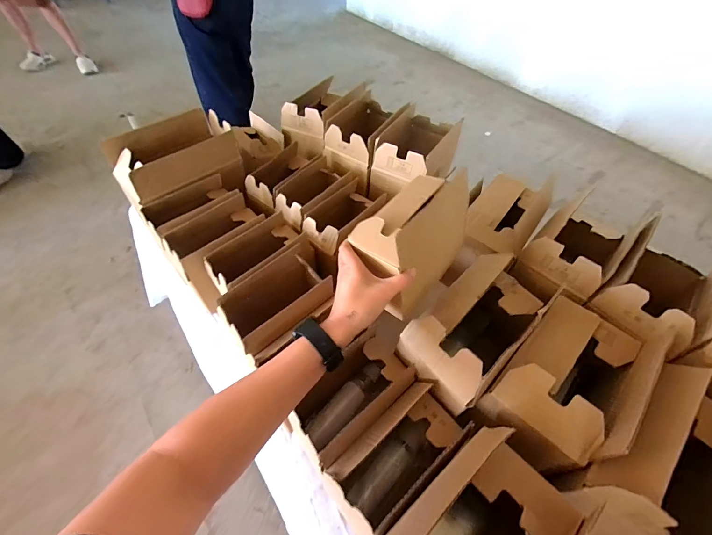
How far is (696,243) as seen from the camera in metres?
1.940

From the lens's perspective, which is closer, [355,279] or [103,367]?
[355,279]

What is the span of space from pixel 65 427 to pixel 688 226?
3244 mm

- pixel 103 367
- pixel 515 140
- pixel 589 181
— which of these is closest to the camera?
pixel 103 367

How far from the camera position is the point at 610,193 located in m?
2.220

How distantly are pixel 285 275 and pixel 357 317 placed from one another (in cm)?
26.2

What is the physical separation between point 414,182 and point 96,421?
1.328 meters

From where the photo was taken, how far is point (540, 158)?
2.337 meters

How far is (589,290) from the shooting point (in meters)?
0.531

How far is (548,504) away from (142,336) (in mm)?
1440

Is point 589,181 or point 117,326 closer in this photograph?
point 117,326

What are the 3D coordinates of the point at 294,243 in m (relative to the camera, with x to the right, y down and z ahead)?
(-0.109, -0.042, 0.590)

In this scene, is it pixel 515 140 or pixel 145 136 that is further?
pixel 515 140

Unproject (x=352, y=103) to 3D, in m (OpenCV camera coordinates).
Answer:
(-0.008, -0.418, 0.853)

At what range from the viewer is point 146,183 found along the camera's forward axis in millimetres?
643

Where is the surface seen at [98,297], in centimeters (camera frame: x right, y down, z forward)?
(-115.8, 13.4, 150.4)

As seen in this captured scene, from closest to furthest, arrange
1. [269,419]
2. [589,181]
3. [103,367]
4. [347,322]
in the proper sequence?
[269,419], [347,322], [103,367], [589,181]

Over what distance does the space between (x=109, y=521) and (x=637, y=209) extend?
271.4 centimetres

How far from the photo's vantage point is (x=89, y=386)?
4.005 ft

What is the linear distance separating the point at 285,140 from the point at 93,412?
114.6cm

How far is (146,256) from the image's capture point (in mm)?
1088

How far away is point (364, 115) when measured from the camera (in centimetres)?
91.6

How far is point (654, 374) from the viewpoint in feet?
1.323
